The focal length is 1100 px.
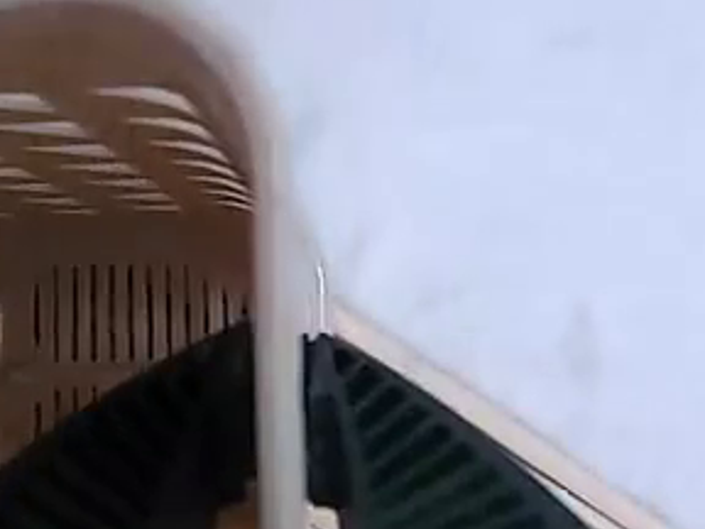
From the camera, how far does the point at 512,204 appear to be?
9.77 inches

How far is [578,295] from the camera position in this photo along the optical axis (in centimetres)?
24.7

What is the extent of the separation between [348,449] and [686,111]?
167 millimetres

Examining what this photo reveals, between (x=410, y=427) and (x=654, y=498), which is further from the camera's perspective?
(x=654, y=498)

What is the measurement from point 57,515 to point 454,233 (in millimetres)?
159

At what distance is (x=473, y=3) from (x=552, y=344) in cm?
7.9

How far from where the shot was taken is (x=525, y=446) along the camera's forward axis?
0.244 meters

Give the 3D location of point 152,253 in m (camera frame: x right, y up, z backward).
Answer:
(-0.041, 0.002, -0.228)

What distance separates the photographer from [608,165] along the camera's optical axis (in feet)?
0.816

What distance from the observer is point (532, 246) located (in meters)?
0.247

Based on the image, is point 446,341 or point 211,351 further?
point 446,341

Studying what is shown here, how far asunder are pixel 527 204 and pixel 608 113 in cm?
2.8

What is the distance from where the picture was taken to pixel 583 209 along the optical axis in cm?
24.8

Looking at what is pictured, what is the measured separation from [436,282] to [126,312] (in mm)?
68

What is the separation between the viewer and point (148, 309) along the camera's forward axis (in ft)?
0.751

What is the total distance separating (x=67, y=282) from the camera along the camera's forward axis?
0.747 ft

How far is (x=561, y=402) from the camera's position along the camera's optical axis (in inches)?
9.65

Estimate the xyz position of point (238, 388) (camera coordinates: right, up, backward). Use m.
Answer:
(-0.013, -0.014, -0.123)

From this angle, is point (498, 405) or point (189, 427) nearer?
point (189, 427)

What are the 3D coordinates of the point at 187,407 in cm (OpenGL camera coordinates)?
(-1.7, -1.5, -11.8)
